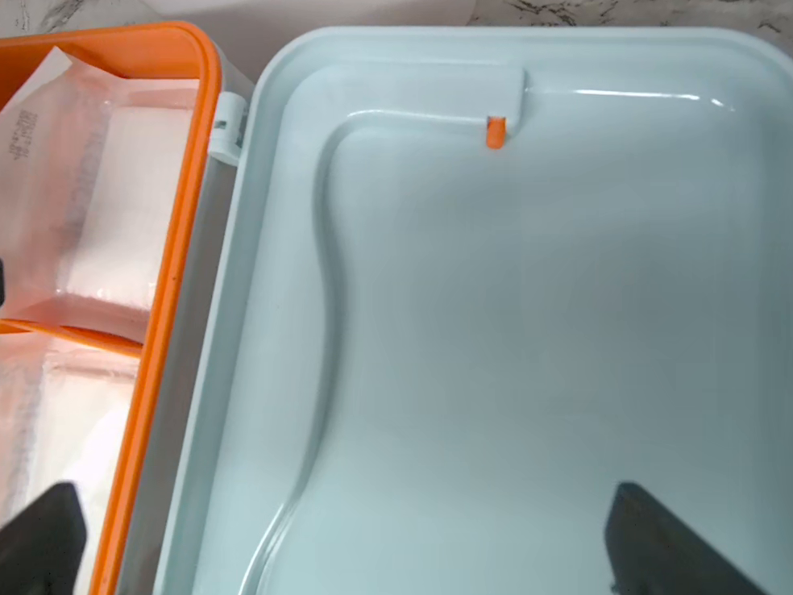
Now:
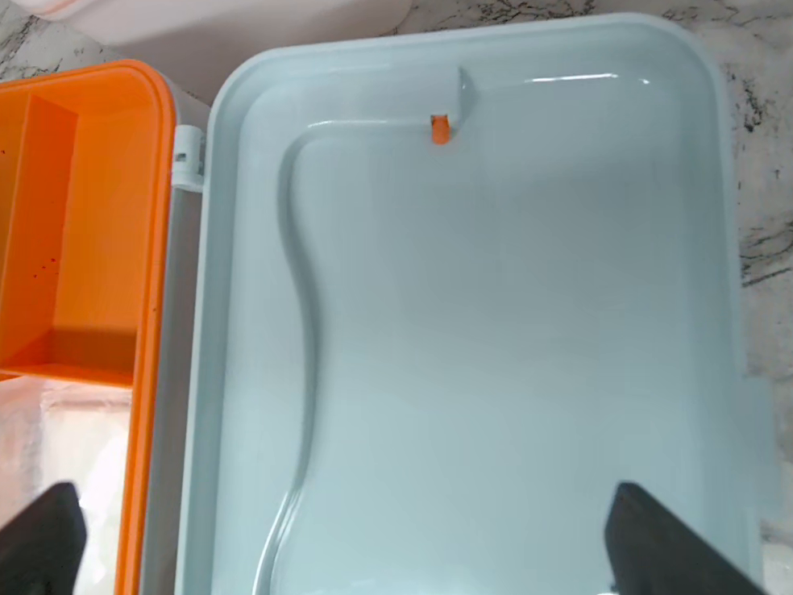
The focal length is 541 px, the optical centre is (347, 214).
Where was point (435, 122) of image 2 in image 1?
[491, 124]
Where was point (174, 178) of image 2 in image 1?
[211, 146]
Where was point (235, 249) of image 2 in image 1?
[264, 230]
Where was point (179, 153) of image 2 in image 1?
[219, 120]
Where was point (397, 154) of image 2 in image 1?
[448, 154]
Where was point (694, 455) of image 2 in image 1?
[747, 528]
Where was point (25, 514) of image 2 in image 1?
on the gripper
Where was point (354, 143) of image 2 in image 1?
[403, 137]
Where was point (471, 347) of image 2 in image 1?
[504, 370]
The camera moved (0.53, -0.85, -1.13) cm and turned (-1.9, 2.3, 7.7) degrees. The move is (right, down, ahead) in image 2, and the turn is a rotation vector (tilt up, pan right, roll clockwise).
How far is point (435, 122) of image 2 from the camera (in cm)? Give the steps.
Match in image 1: (491, 124)
Lens distortion: small
With the camera's turn undone = (491, 124) rotated by (1.9, -2.3, -7.7) degrees = (454, 89)
Disparity in y = 89 - 122 = -33 px
Pixels from centre = 89 - 214 = -125 px
Depth = (focal length * move down - pixels from centre * move ahead) / disparity = (541 * (-0.85) - (-125) * (-1.13)) / (-33) = (-459.85 - 141.25) / (-33) = -601.1 / (-33) = 18.2 cm
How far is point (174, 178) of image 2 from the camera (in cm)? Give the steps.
Match in image 1: (211, 146)
Lens distortion: small
With the camera's turn undone = (211, 146) rotated by (1.9, -2.3, -7.7) degrees = (178, 148)
Disparity in y = 148 - 178 = -30 px
Pixels from centre = 148 - 214 = -66 px
Depth = (focal length * move down - pixels from centre * move ahead) / disparity = (541 * (-0.85) - (-66) * (-1.13)) / (-30) = (-459.85 - 74.58) / (-30) = -534.43 / (-30) = 17.8 cm
